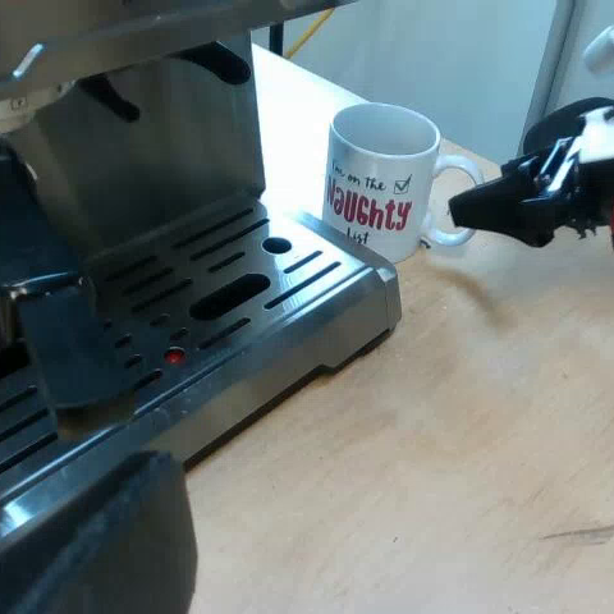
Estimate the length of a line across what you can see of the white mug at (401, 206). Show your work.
Real size ≈ 11.5 cm
Endpoints: (397, 262), (410, 110)
Size in the image = √((410 − 397)² + (262 − 110)²) = 153 px
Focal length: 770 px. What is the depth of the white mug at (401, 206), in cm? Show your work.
Distance from the camera = focal length × real size ÷ size in the image = 770 × 11.5 ÷ 153 = 57.9 cm
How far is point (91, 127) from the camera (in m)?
0.407
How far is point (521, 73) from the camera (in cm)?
135.0
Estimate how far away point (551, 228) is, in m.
0.475
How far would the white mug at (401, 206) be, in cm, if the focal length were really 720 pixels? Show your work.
Distance from the camera = focal length × real size ÷ size in the image = 720 × 11.5 ÷ 153 = 54.1 cm
